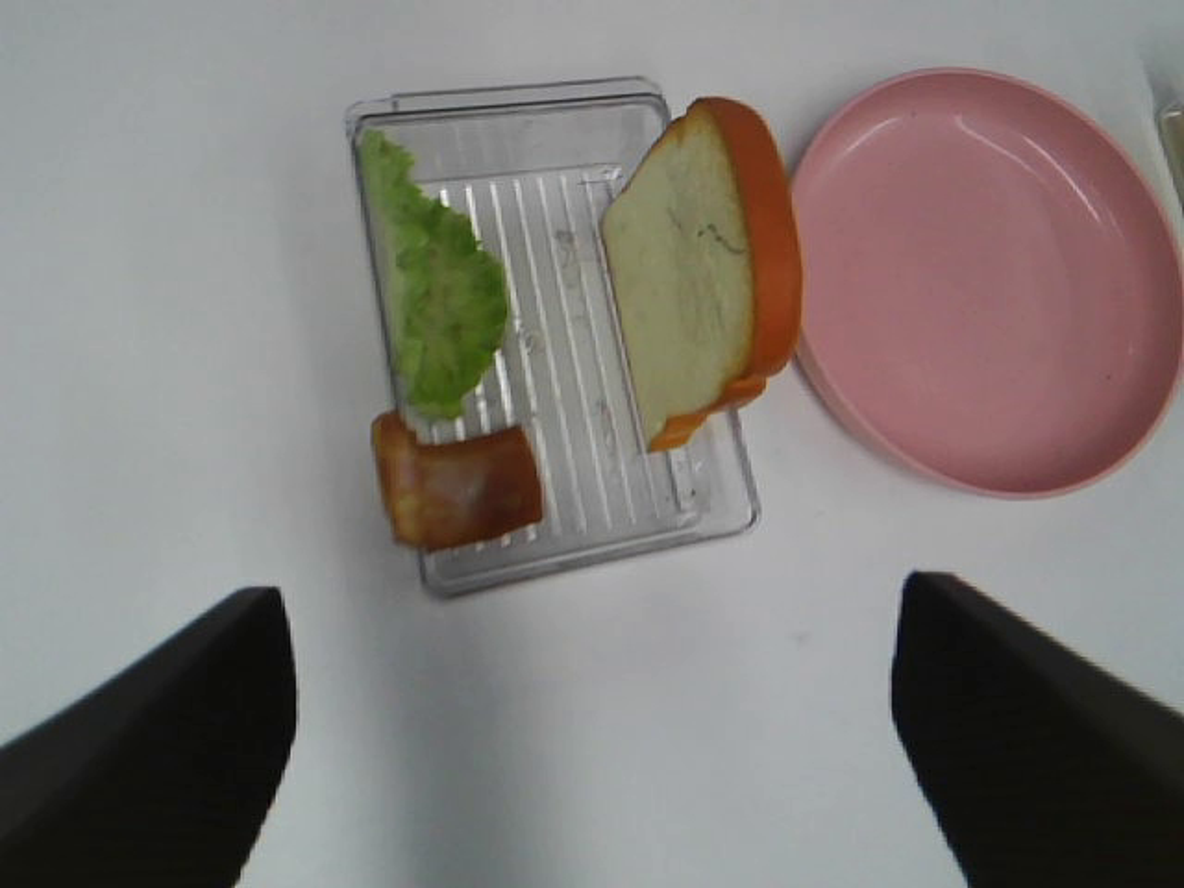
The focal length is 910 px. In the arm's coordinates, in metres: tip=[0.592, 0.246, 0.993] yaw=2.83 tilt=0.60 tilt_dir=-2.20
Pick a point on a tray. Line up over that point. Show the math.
Tray: at (531, 161)
Going straight down, the gripper lands at: (439, 606)
Offset right in the picture ≈ 0.033 m
Offset up in the picture ≈ 0.198 m
Picture right, in the arm's axes = (cos(yaw), sin(yaw)) = (cos(2.83), sin(2.83)) = (-0.952, 0.307)
Picture up, in the arm's axes = (-sin(yaw), cos(yaw)) = (-0.307, -0.952)
Move = offset right × picture right + offset up × picture up = 0.033 × (-0.952, 0.307) + 0.198 × (-0.307, -0.952) = (-0.092, -0.178) m
New position = tip + move = (0.592, 0.246) + (-0.092, -0.178) = (0.500, 0.068) m
Length of the move = √((-0.092)² + (-0.178)²) = 0.200 m
Already lined up (within 0.02 m)? 0.200 ≥ 0.02, so no
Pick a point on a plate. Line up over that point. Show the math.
Plate: at (992, 332)
Going straight down, the gripper lands at: (439, 606)
Offset right in the picture ≈ 0.263 m
Offset up in the picture ≈ 0.134 m
Picture right, in the arm's axes = (cos(yaw), sin(yaw)) = (cos(2.83), sin(2.83)) = (-0.952, 0.307)
Picture up, in the arm's axes = (-sin(yaw), cos(yaw)) = (-0.307, -0.952)
Move = offset right × picture right + offset up × picture up = 0.263 × (-0.952, 0.307) + 0.134 × (-0.307, -0.952) = (-0.292, -0.047) m
New position = tip + move = (0.592, 0.246) + (-0.292, -0.047) = (0.300, 0.199) m
Length of the move = √((-0.292)² + (-0.047)²) = 0.296 m
Already lined up (within 0.02 m)? 0.296 ≥ 0.02, so no
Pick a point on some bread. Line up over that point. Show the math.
Bread: at (700, 235)
Going straight down, the gripper lands at: (439, 606)
Offset right in the picture ≈ 0.077 m
Offset up in the picture ≈ 0.128 m
Picture right, in the arm's axes = (cos(yaw), sin(yaw)) = (cos(2.83), sin(2.83)) = (-0.952, 0.307)
Picture up, in the arm's axes = (-sin(yaw), cos(yaw)) = (-0.307, -0.952)
Move = offset right × picture right + offset up × picture up = 0.077 × (-0.952, 0.307) + 0.128 × (-0.307, -0.952) = (-0.113, -0.098) m
New position = tip + move = (0.592, 0.246) + (-0.113, -0.098) = (0.479, 0.148) m
Length of the move = √((-0.113)² + (-0.098)²) = 0.150 m
Already lined up (within 0.02 m)? 0.150 ≥ 0.02, so no
